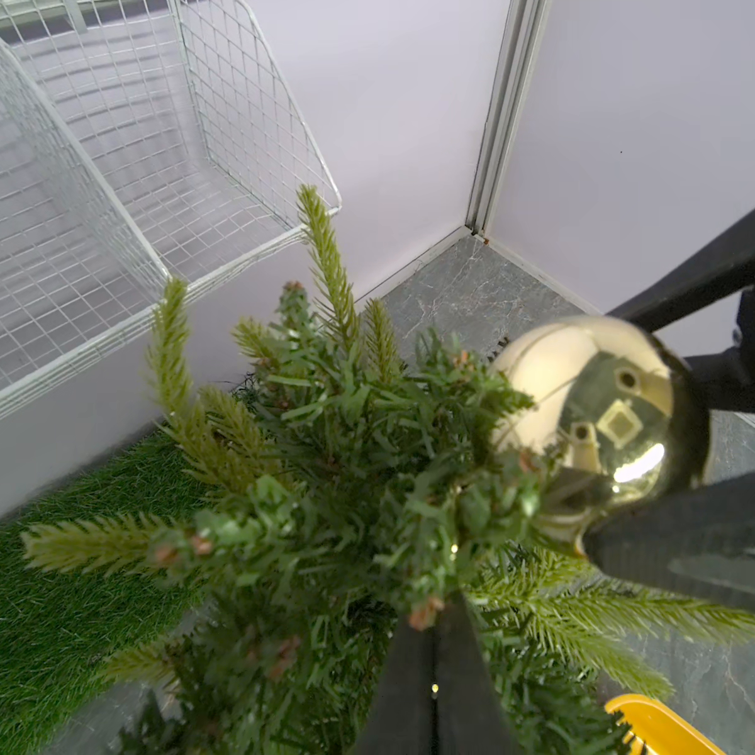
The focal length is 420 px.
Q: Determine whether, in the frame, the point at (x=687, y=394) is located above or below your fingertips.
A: above
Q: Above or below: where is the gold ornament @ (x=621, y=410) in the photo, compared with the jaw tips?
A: above
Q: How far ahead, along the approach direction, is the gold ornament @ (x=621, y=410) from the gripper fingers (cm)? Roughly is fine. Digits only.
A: 1
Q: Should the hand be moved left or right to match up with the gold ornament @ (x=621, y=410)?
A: right
